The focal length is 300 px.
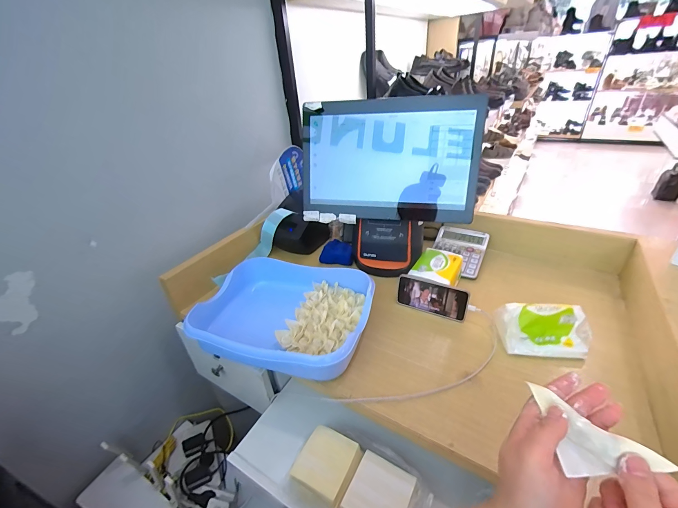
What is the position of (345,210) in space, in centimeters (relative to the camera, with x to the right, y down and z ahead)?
(1.5, -10.1, 69.6)

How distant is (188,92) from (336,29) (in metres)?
0.61

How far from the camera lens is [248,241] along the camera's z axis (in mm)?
859

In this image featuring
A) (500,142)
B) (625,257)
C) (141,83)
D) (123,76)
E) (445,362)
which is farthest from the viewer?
(500,142)

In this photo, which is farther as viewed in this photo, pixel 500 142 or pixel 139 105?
pixel 500 142

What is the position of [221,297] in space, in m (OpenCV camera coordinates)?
(-0.268, 0.101, 0.695)

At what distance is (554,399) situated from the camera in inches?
11.29

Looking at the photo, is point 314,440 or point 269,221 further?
point 269,221

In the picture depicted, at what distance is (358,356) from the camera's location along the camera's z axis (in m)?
0.58

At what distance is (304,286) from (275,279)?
0.09 metres

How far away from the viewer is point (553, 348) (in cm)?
54.0

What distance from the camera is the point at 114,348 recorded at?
824mm

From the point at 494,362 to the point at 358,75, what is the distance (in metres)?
1.07

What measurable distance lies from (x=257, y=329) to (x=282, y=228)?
284 mm

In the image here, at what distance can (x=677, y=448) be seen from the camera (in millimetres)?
380

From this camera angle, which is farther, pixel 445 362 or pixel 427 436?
pixel 445 362

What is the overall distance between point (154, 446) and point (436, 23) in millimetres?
2168

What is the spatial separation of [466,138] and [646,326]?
461 mm

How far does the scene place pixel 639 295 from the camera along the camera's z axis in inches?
23.12

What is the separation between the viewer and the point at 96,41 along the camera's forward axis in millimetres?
315

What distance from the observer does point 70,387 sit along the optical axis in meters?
0.74

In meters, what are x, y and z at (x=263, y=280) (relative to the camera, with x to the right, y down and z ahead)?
(-0.197, 0.070, 0.792)

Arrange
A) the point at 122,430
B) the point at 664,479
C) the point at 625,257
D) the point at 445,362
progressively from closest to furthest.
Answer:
the point at 664,479
the point at 445,362
the point at 625,257
the point at 122,430
